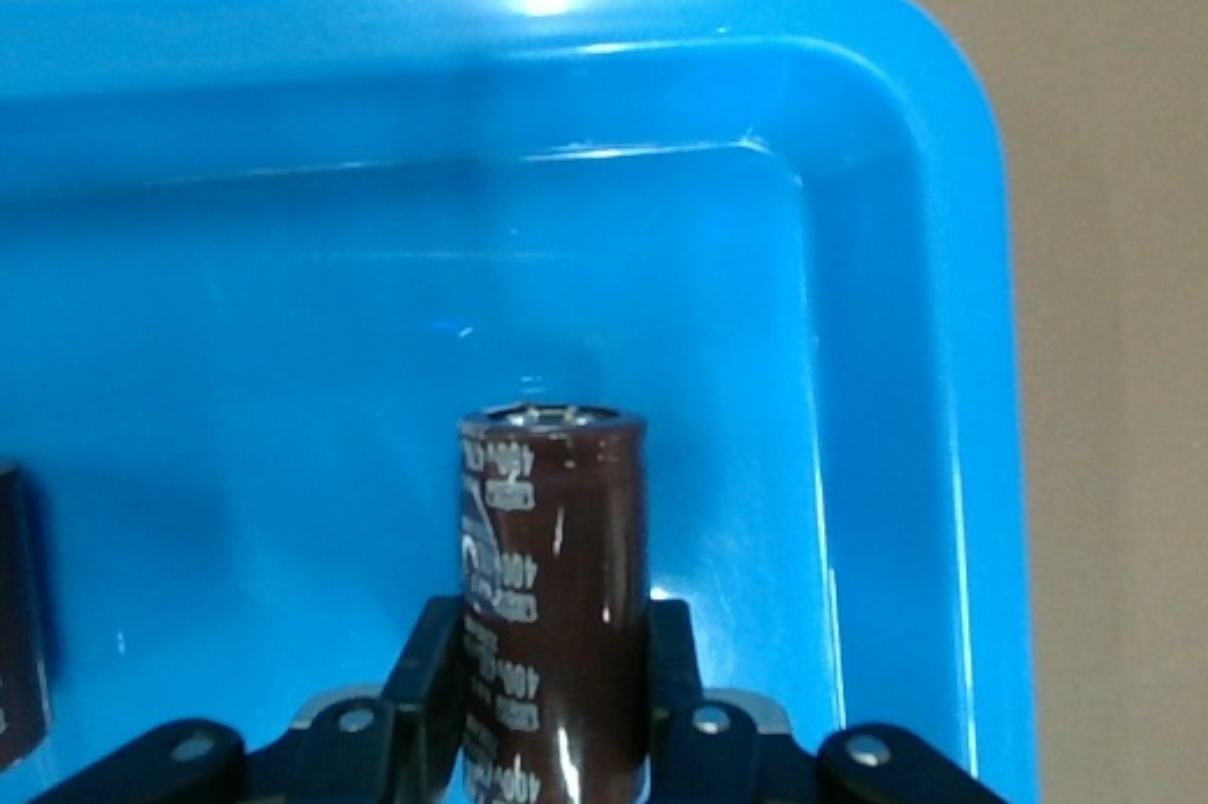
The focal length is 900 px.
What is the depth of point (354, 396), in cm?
16.0
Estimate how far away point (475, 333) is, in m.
0.162
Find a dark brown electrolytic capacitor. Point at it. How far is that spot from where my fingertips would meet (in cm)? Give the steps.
Where the fingertips would meet: pixel (554, 682), depth ~ 16.4 cm
Dark brown electrolytic capacitor: pixel (551, 568), depth ~ 12.7 cm
Ahead = object depth - fingertip depth = 12.7 - 16.4 = -3.7 cm
Right of the fingertips ~ 0.2 cm
Down from the fingertips ~ -3.0 cm
Distance = sqrt(ahead**2 + right**2 + down**2) = sqrt((-3.7)**2 + 0.2**2 + (-3.0)**2) = 4.8 cm
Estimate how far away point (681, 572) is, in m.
0.172
